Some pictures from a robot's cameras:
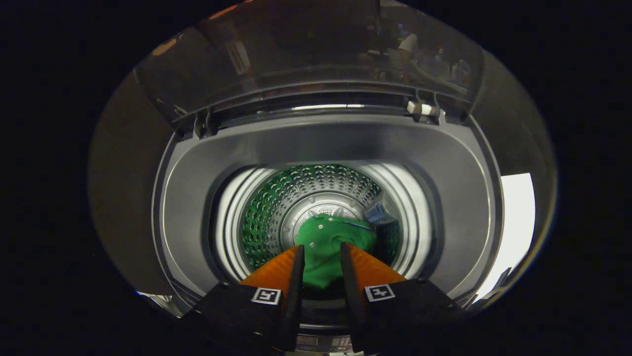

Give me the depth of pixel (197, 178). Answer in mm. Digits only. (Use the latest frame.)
151

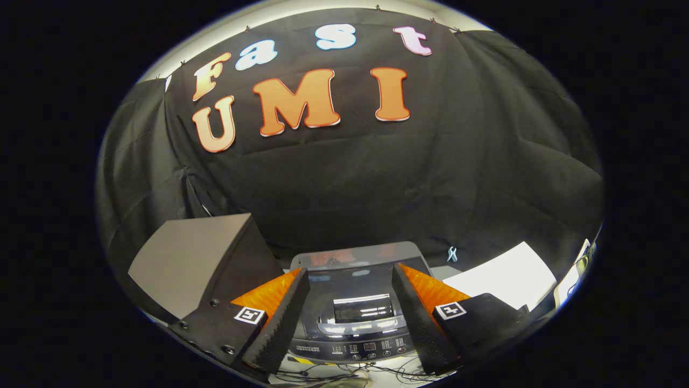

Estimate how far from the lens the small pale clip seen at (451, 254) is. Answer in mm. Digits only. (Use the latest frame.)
1105

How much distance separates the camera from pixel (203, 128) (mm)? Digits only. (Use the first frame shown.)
133

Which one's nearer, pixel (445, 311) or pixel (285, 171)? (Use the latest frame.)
pixel (445, 311)

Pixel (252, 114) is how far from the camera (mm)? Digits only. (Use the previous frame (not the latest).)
143

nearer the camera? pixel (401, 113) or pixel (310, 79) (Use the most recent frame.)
pixel (310, 79)

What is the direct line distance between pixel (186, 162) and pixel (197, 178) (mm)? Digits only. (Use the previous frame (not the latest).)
27

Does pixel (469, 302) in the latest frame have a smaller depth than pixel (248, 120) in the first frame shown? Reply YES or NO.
YES

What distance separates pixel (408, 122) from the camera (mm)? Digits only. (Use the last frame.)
700

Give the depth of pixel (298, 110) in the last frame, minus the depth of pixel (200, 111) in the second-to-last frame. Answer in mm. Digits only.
514

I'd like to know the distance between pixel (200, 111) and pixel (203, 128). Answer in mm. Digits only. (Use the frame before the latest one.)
25

